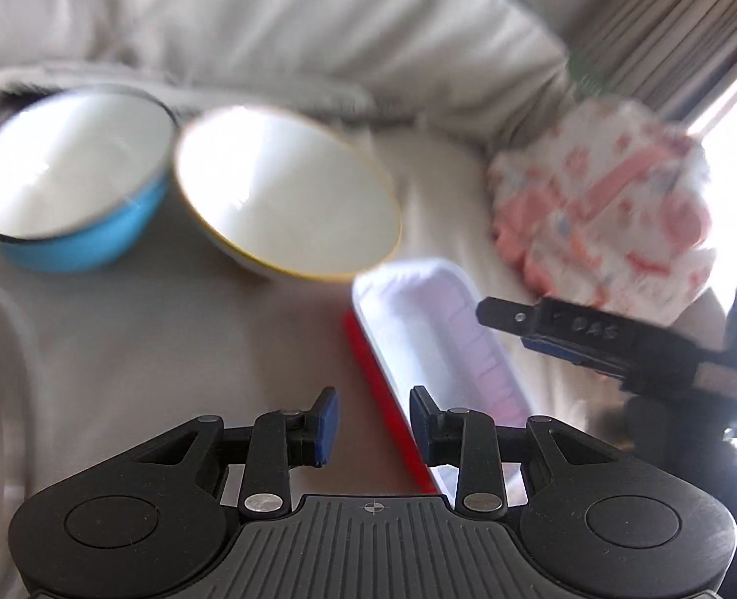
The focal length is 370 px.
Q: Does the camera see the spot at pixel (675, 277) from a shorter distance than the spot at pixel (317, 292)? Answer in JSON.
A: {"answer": false}
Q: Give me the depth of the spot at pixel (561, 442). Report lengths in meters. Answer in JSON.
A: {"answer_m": 0.081}
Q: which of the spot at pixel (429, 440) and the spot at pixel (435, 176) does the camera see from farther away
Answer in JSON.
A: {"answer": "spot at pixel (435, 176)"}
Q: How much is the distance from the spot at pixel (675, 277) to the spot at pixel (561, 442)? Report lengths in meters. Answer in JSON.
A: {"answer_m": 0.500}
